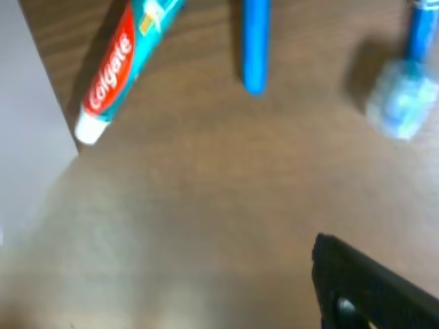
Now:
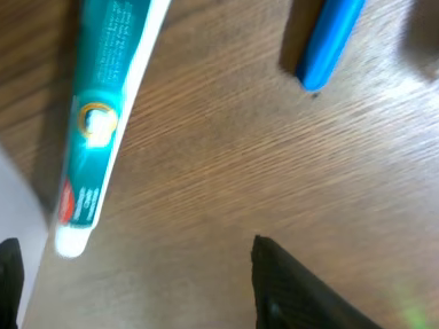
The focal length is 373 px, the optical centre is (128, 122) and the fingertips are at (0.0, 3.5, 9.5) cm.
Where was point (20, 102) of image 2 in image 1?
[69, 32]
